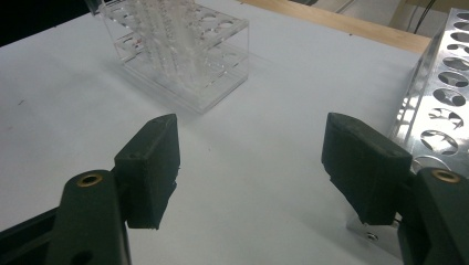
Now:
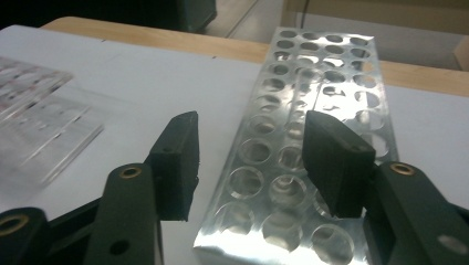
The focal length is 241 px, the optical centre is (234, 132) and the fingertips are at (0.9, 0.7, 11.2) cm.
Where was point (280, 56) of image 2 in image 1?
[460, 37]
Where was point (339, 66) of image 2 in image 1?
out of view
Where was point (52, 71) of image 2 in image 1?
[232, 17]
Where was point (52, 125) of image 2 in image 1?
[216, 65]
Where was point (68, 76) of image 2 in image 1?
[245, 24]
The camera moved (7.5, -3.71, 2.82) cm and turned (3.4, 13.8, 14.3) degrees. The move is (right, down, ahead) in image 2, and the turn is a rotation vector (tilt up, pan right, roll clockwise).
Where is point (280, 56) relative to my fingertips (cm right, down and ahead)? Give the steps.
In image 1: (460, 37)
Lens distortion: small
With the camera's turn undone = (460, 37) rotated by (-3.4, -13.8, -14.3) degrees = (344, 29)
Disparity in x = 344 − 280 = 64 px
Pixels from centre = 344 − 234 = 110 px
Depth = (focal length × move right − pixels from centre × move ahead) ÷ disparity = (241 × 7.5 − 110 × 2.82) ÷ 64 = (1807.5 − 310.2) ÷ 64 = 1497.3 ÷ 64 = 23.4 cm
Right of the camera = (x − centre x) × depth ÷ focal length = (280 − 234) × 23.4 ÷ 241 = 4.5 cm
Down from the camera = (y − centre y) × depth ÷ focal length = (56 − 132) × 23.4 ÷ 241 = -7.4 cm
Offset = (right, down, depth) − fingertips = (4.5, -7.4, 23.4) − (0.9, 0.7, 11.2) = (3.6, -8.1, 12.2) cm
Between the fingers? no
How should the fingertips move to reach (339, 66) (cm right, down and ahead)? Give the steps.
In image 1: out of view, so can't triangulate
Depth ≈ 21.1 cm
Right of the camera = (x − centre x) × depth ÷ focal length = (339 − 234) × 21.1 ÷ 241 = 9.2 cm
Down from the camera = (y − centre y) × depth ÷ focal length = (66 − 132) × 21.1 ÷ 241 = -5.8 cm
Offset = (right, down, depth) − fingertips = (9.2, -5.8, 21.1) − (0.9, 0.7, 11.2) = (8.3, -6.5, 9.9) cm
Between the fingers? no
